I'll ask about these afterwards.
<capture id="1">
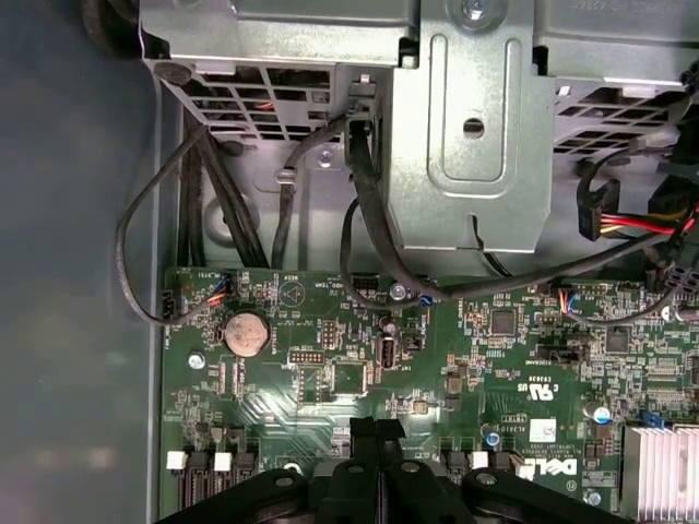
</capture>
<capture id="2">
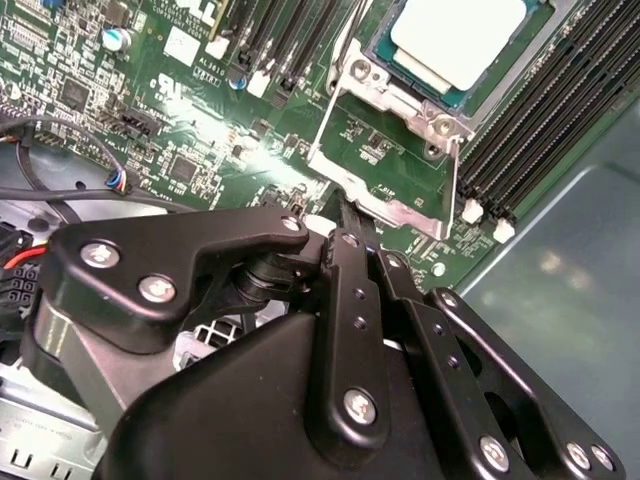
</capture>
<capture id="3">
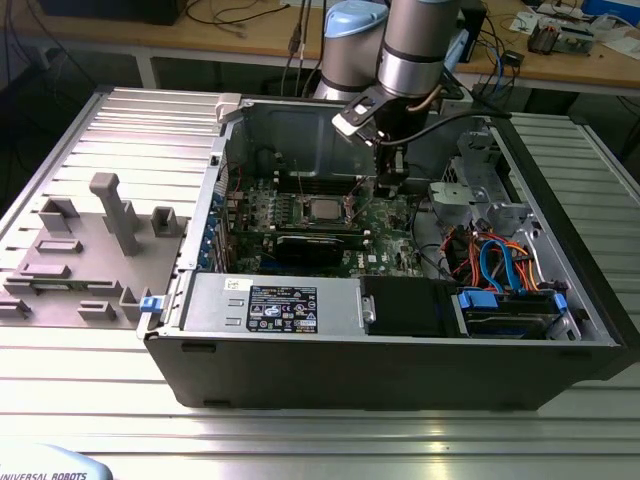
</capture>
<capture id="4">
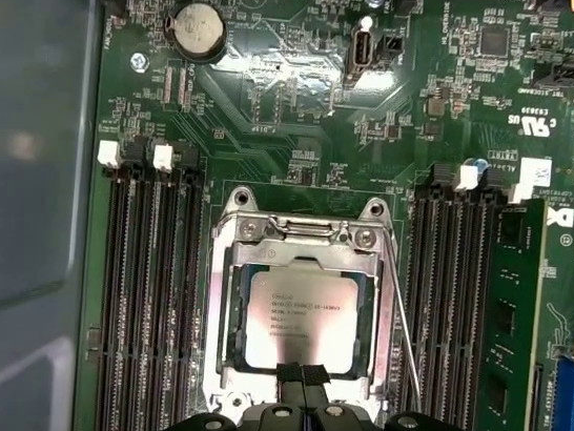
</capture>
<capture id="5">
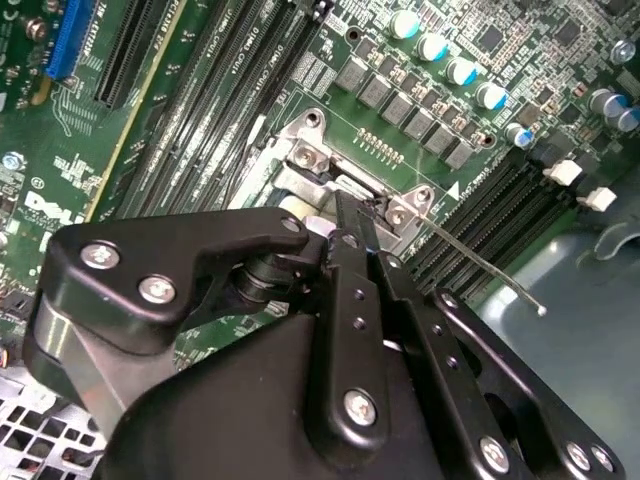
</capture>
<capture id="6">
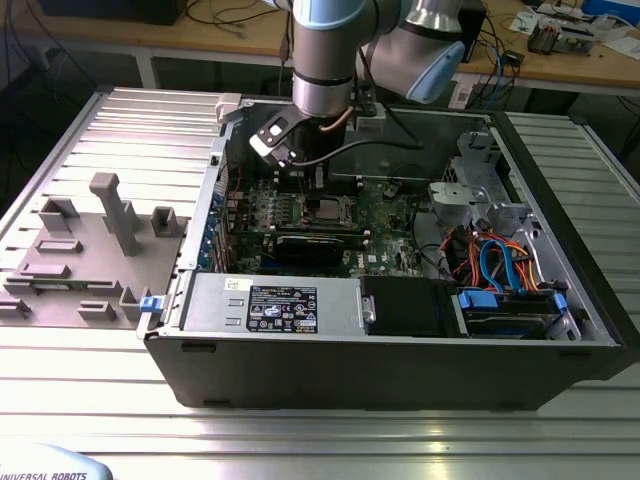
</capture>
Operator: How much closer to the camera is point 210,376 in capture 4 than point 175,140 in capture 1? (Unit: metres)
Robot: 0.035 m
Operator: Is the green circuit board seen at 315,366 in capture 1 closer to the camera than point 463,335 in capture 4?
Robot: No
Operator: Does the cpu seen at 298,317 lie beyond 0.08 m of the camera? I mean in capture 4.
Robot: Yes
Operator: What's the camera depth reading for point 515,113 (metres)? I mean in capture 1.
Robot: 0.125 m
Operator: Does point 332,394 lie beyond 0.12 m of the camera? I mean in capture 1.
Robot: Yes
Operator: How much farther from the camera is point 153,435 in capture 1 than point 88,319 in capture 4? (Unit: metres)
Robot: 0.031 m
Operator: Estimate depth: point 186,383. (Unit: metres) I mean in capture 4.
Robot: 0.169 m
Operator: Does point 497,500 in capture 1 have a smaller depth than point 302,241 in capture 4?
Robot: Yes
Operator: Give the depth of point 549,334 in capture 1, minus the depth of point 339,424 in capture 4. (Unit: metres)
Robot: 0.107 m
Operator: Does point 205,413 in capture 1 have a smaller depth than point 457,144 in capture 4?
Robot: No
